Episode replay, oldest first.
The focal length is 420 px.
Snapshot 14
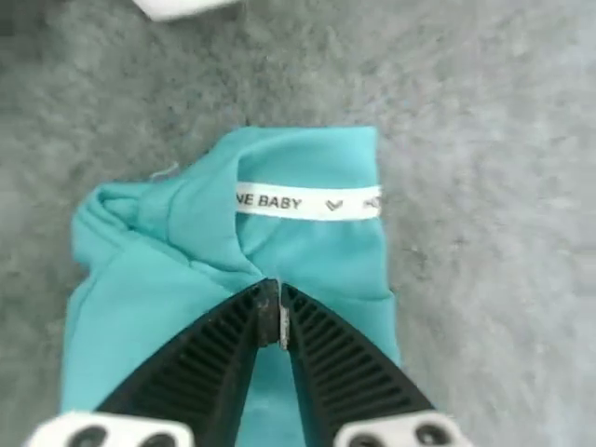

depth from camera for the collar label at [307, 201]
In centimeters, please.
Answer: around 13.0 cm
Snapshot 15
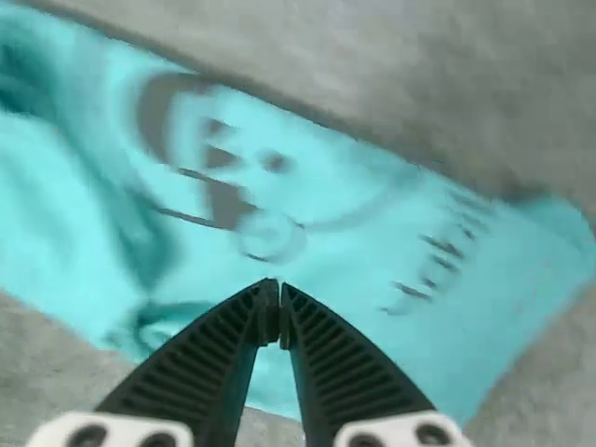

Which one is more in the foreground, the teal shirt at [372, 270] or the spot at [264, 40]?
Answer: the spot at [264, 40]
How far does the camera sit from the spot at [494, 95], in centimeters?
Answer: around 16.7 cm
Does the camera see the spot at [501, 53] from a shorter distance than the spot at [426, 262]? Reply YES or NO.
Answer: YES
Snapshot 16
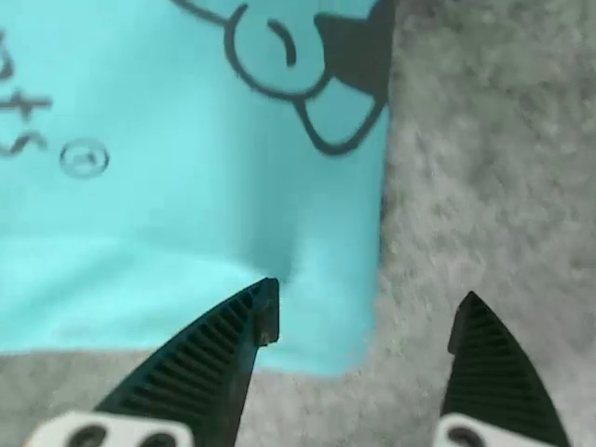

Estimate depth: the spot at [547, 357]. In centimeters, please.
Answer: around 18.6 cm
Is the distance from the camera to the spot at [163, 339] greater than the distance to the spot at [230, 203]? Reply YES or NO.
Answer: YES
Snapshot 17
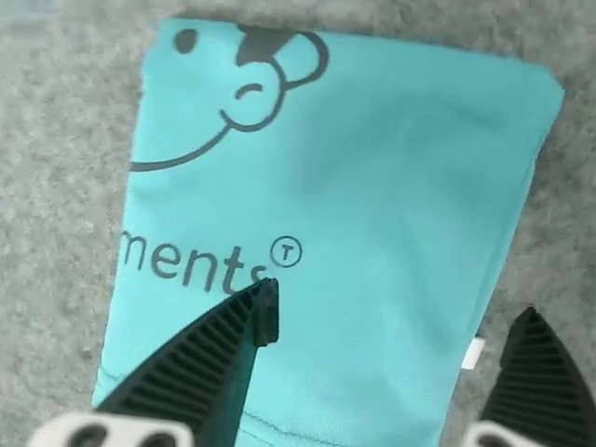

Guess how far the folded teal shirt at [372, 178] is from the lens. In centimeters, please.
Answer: around 16.4 cm
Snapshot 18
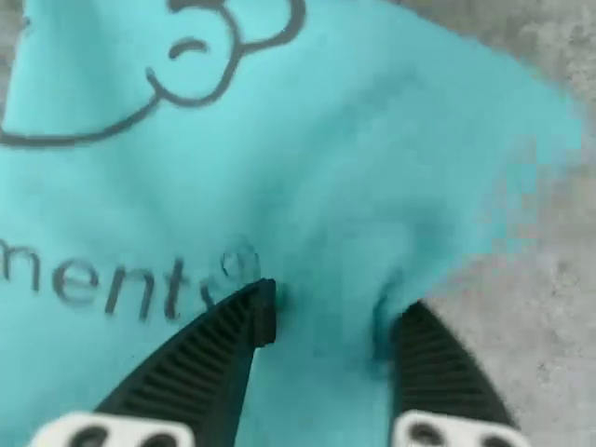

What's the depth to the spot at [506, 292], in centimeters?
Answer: around 17.0 cm
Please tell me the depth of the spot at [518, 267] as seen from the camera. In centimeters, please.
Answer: around 16.8 cm
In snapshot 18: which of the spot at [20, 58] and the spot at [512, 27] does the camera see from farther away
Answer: the spot at [512, 27]
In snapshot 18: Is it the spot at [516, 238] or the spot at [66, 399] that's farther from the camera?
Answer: the spot at [516, 238]
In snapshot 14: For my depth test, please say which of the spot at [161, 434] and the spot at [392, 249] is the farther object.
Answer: the spot at [392, 249]
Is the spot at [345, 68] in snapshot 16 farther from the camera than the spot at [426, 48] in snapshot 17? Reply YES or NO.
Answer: NO
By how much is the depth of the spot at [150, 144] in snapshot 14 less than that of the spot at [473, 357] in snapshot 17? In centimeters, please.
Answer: 4.3 cm
